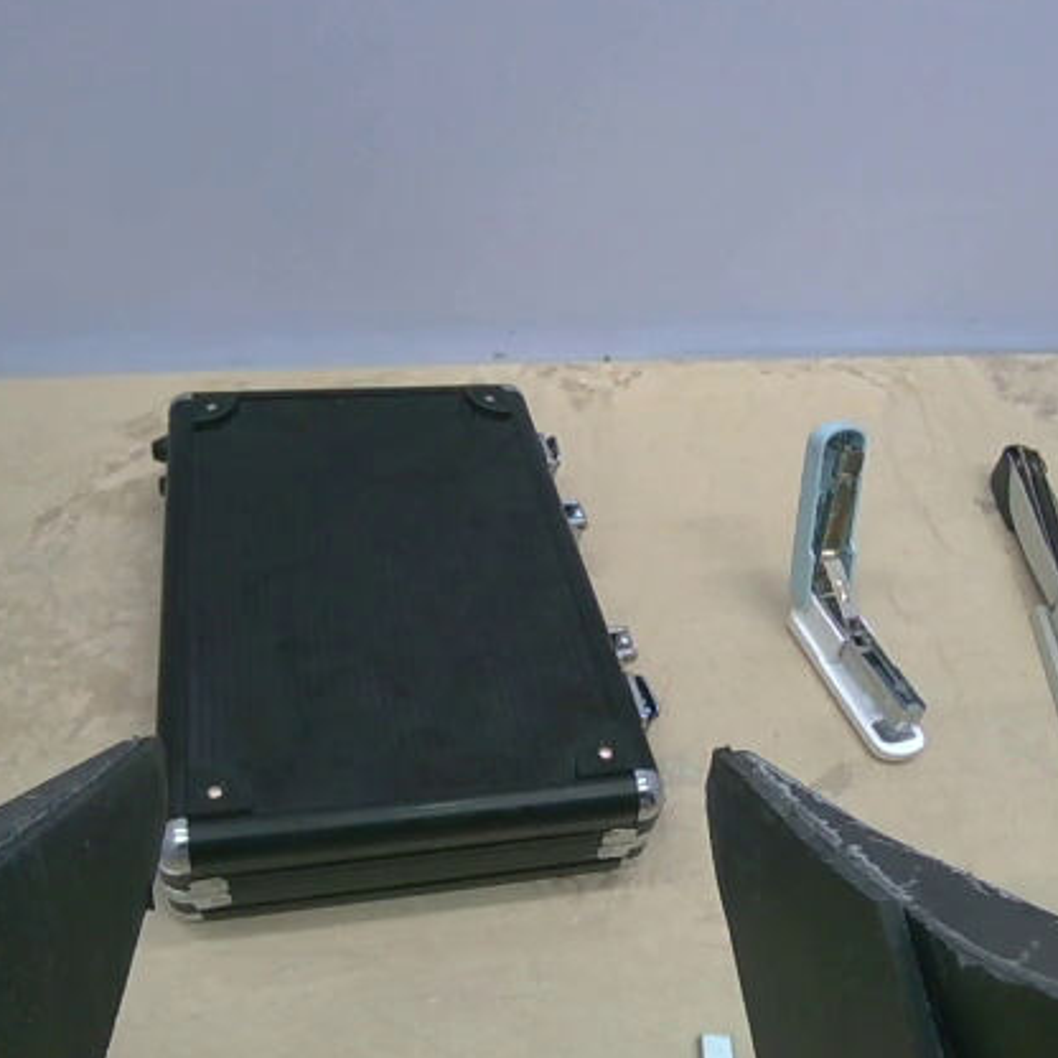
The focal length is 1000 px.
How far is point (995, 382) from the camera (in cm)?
77.1
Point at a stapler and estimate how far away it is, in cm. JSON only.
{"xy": [835, 634], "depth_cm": 52.7}
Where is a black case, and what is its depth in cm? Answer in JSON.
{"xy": [400, 703], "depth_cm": 42.1}
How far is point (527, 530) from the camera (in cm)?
50.6
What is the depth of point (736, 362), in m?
0.753
